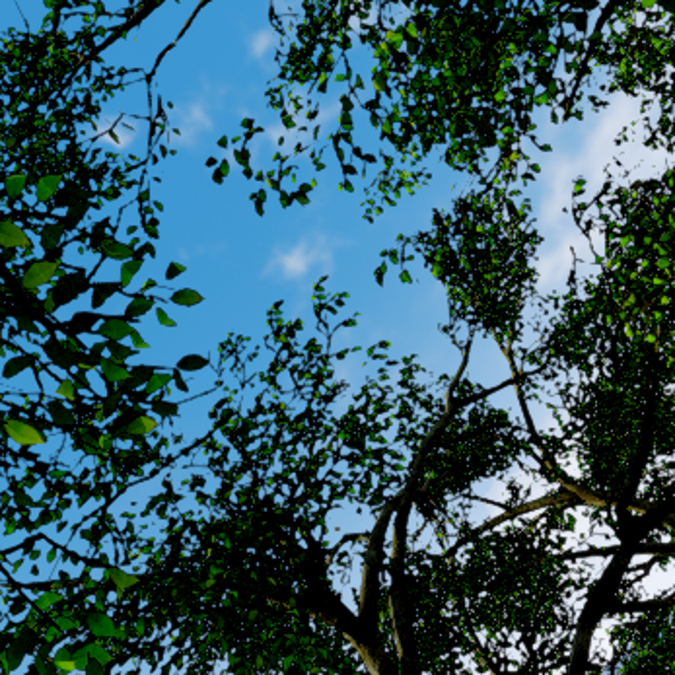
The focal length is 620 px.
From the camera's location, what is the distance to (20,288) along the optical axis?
2.13 m

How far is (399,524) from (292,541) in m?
2.63

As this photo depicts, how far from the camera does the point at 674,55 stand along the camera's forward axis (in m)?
20.8

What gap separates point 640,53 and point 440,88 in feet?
27.3

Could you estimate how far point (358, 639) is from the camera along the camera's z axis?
9.56 m

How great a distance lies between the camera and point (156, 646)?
8.08 meters

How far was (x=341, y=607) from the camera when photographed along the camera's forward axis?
994 cm

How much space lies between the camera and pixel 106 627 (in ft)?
7.90

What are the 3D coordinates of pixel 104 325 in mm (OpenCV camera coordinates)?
(-821, -44, 2169)

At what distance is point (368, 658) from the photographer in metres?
9.27

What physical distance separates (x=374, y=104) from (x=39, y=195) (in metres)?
3.79

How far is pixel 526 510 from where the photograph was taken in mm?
19507

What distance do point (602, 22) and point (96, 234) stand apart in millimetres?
5134

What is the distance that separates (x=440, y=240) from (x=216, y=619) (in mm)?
4349

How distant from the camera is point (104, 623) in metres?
2.42

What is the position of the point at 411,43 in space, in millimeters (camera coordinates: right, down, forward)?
(531, -2145, 4465)

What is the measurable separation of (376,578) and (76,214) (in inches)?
372

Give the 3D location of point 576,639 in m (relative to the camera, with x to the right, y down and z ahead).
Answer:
(2.63, 3.32, 7.04)
